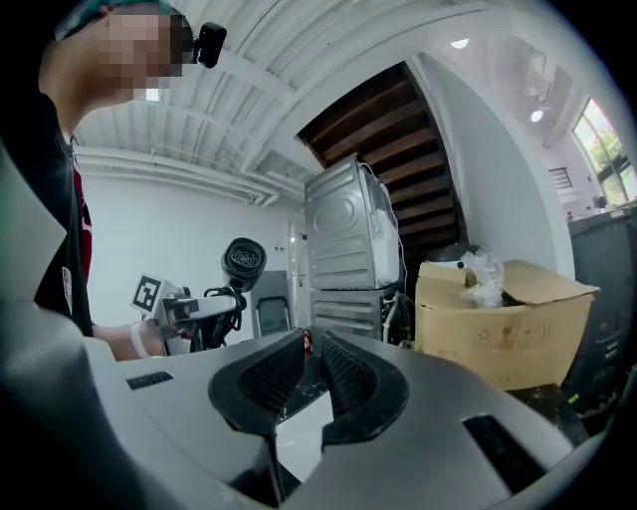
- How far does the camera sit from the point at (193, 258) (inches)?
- Roughly 65.2 inches.
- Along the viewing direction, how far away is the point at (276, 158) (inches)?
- I'd estimate 73.9 inches.
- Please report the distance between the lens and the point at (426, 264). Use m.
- 0.743 meters.
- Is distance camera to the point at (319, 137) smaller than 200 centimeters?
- Yes.
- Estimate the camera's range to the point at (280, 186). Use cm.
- Maybe 203.5 centimeters.
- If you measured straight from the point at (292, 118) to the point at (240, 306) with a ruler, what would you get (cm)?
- It comes to 162.1 centimeters.
